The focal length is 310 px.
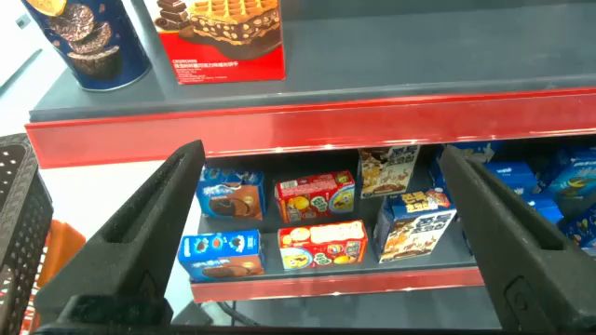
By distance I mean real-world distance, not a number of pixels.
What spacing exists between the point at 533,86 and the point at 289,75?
7.34 inches

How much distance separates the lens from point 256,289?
0.486 m

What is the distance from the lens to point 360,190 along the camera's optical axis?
1.874 ft

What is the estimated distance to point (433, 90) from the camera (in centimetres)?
22.4

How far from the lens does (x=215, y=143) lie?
0.734ft

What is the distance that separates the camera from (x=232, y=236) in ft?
1.540

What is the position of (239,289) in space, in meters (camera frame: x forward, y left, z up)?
(0.484, 0.091, -0.189)

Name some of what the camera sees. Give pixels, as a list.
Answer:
- black mesh panel [19,214]

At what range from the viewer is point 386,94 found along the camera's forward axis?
0.221 m

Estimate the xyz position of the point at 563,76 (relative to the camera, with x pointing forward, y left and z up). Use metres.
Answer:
(0.230, -0.204, 0.073)

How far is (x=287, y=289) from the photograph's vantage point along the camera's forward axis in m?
0.486

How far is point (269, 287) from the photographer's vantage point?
0.486m
